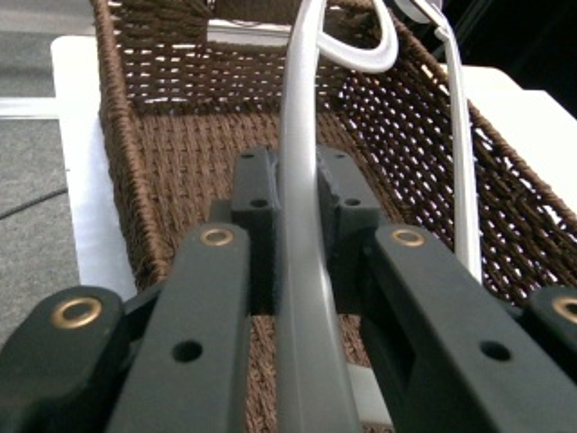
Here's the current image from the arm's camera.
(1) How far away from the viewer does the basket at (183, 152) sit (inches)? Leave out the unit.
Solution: 13.2
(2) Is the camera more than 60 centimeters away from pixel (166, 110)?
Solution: no
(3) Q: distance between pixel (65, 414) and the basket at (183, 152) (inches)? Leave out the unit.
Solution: 12.0
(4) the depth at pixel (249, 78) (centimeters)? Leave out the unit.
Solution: 38.2
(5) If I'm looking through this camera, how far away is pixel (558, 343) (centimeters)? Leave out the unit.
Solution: 6.1
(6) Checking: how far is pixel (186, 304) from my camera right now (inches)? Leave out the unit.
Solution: 2.4
